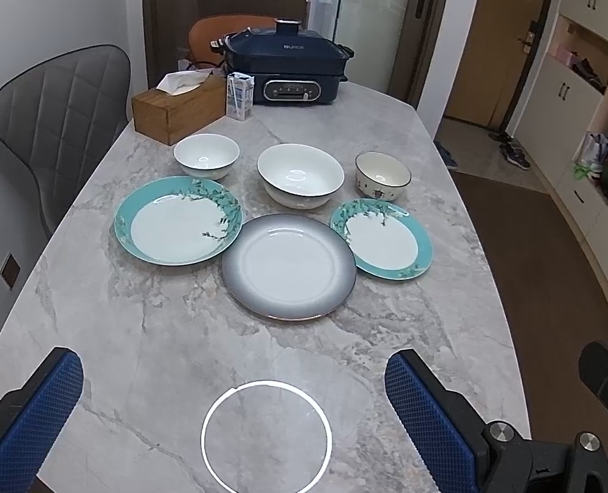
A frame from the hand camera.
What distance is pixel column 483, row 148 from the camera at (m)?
Depth: 2.950 metres.
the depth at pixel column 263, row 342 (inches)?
19.1 inches, roughly.
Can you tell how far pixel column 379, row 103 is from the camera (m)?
Its depth is about 1.080 metres.
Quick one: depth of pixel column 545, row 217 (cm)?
Roughly 244.0 centimetres.
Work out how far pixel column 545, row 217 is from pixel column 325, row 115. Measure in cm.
Around 239.0 centimetres, point to point.
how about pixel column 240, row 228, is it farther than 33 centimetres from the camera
yes
